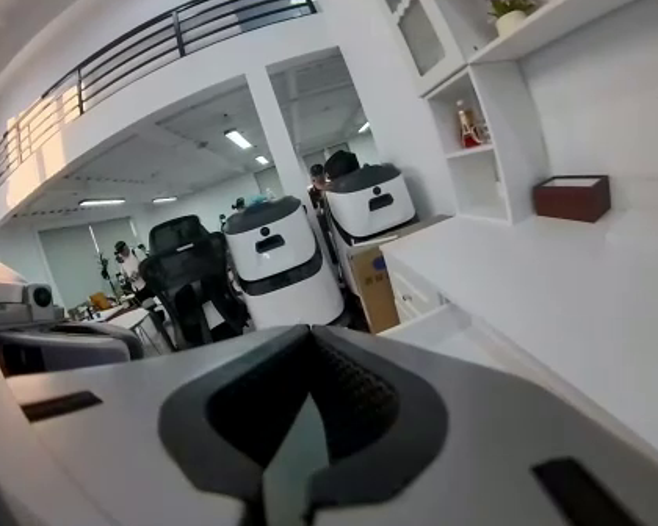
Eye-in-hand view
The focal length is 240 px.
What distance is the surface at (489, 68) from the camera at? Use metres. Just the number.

0.5

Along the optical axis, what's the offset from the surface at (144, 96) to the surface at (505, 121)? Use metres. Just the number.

-1.1

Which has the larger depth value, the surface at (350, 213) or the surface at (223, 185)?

surface at (223, 185)

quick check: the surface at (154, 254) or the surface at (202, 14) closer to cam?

surface at (154, 254)

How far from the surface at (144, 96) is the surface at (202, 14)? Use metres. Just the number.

1.2

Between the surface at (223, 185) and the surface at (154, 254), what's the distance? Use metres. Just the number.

3.4

